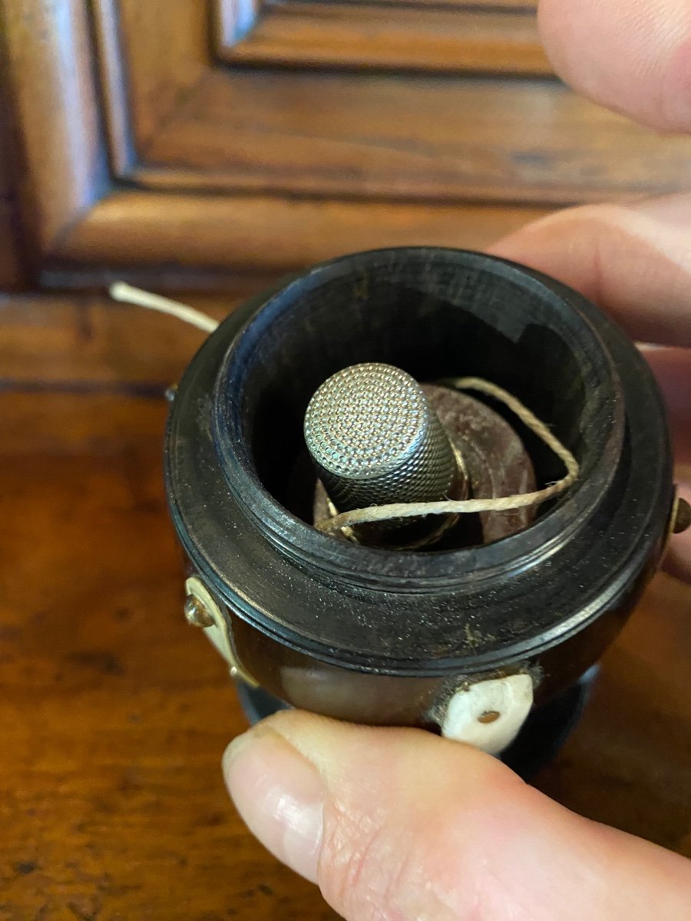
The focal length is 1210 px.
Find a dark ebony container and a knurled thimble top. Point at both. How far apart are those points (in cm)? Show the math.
Dark ebony container: pixel (416, 598), depth ≈ 12.0 cm
Knurled thimble top: pixel (377, 438), depth ≈ 12.7 cm
Difference in the image plane ≈ 1.6 cm
Depth difference = 12.7 - 12.0 = 0.7 cm
Straight-line distance = √(difference in the image plane² + depth difference²) = √(1.6² + 0.7²) = 1.7 cm
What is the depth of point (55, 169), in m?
0.173
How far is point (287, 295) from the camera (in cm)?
13.8
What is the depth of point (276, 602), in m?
0.123
